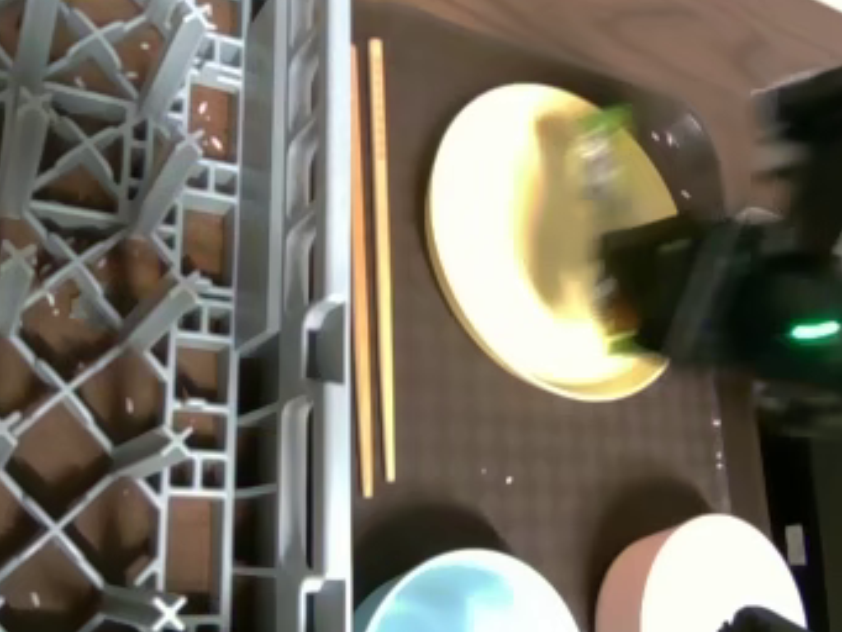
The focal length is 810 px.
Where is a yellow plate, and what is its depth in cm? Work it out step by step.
Position in the image: (509, 218)
Edge pixels: (541, 387), (556, 88)
Size in pixels = sqrt((556 - 541)**2 + (387 - 88)**2) = 299 px
Physical size ~ 17.7 cm
Depth = focal length * physical size / size in pixels = 810 * 17.7 / 299 = 47.9 cm
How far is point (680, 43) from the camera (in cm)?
56.4
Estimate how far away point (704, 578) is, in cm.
42.4
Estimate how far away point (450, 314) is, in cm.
42.1
